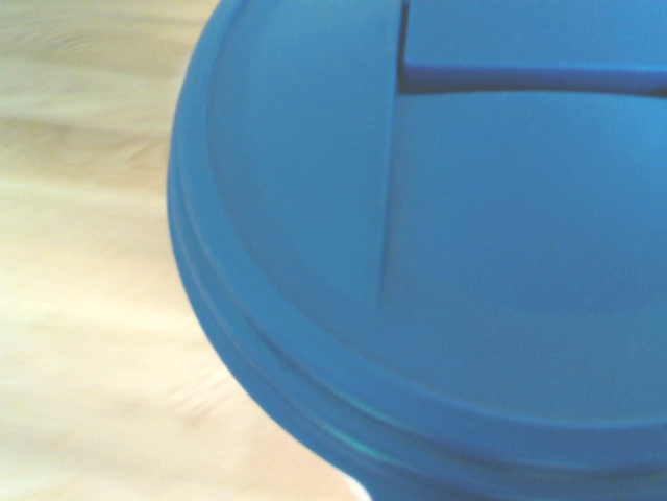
Give me the direct distance from point 136,450 to point 9,337.
A: 115 mm
B: 658 mm
C: 368 mm
D: 205 mm
-> A
Find the distance between point 18,27 and the camera.
A: 314 mm
B: 502 mm
-> B
Depth to point 9,337, please.
A: 277 mm
B: 427 mm
-> B
Say the depth of point 173,324.
A: 437 mm
B: 784 mm
C: 1406 mm
D: 243 mm
-> A
